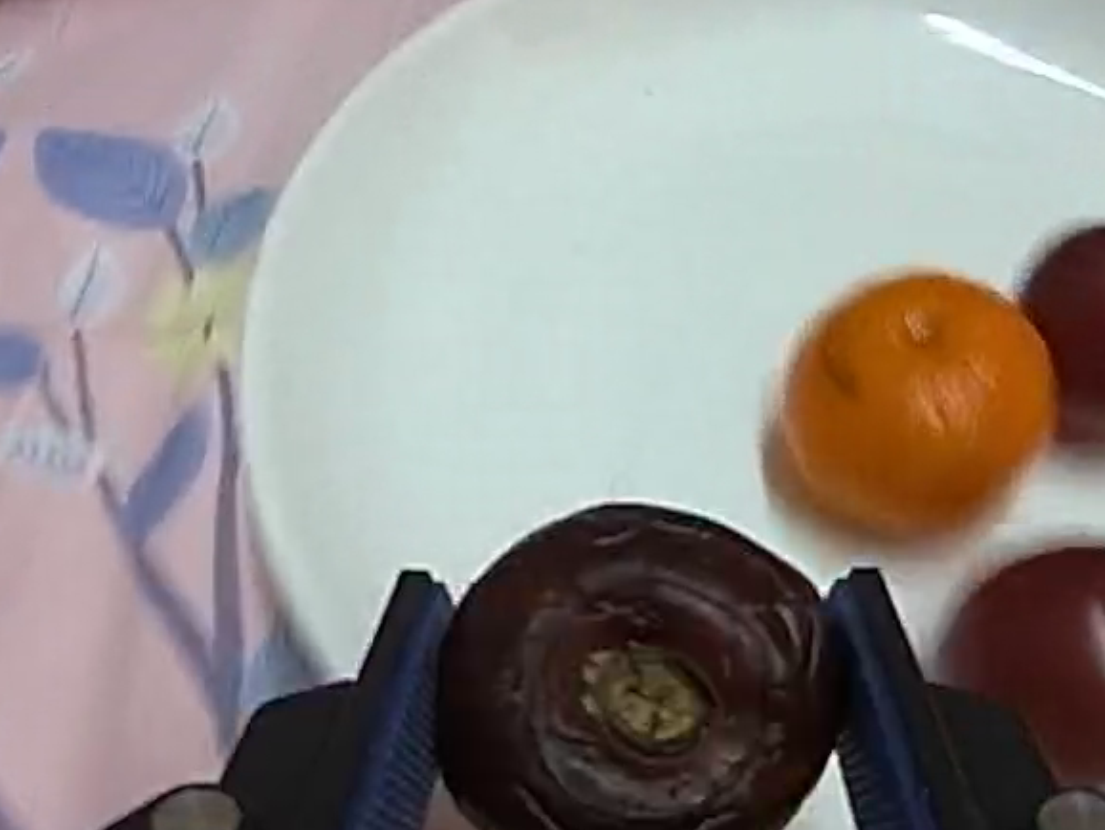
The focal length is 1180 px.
With the camera looking straight north, which compass direction, west or east, leads from the orange located at (924,393) toward the dark round fruit located at (637,677)?
West

Is the claim 'the dark round fruit located at (637,677) is nearer the camera than the orange located at (924,393)' true?
Yes

A scan reads the image's pixels row by row starting from the top. Which does it reach first, the dark round fruit located at (637,677) or the orange located at (924,393)?
The orange

Applying a synthetic depth-of-field filter focused right near the lens, which would lose more detail, the dark round fruit located at (637,677) or the orange located at (924,393)?
The orange

If the orange located at (924,393) were nudged away from the picture's centre line, which way would it travel, left or right?
Right

